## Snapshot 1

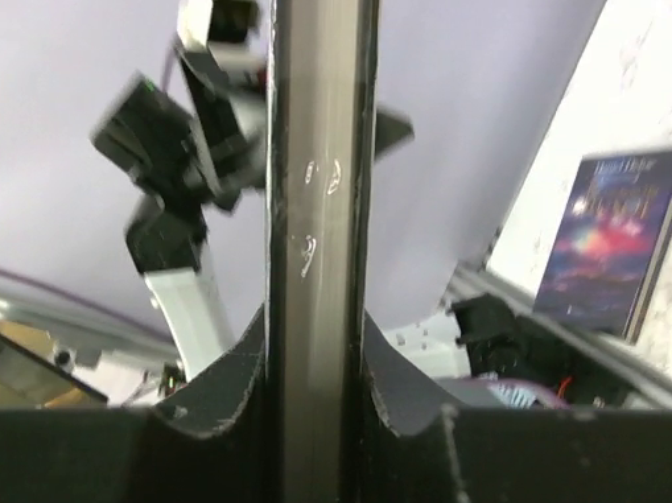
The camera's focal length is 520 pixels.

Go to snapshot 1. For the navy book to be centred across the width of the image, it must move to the left.
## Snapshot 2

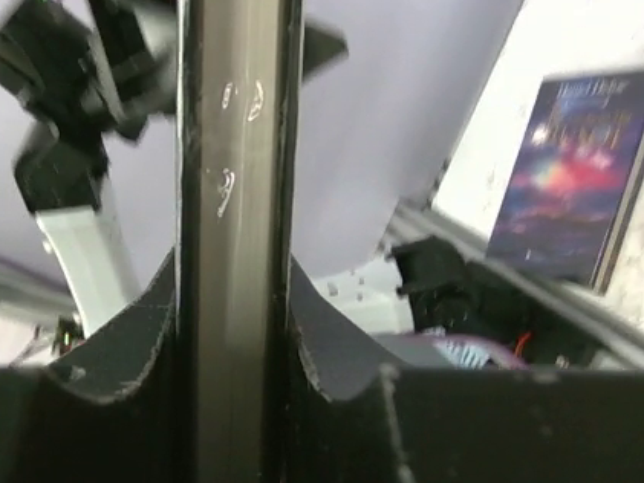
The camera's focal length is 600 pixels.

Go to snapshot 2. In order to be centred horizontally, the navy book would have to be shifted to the left.
